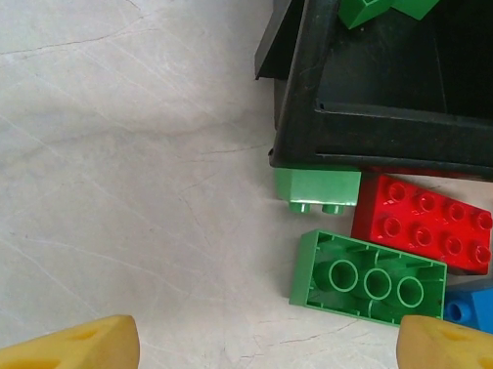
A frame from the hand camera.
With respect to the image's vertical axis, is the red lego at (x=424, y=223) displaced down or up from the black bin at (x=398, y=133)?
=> Down.
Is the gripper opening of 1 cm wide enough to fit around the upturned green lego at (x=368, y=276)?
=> No.
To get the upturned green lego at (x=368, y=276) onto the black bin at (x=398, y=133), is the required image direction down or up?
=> Up.
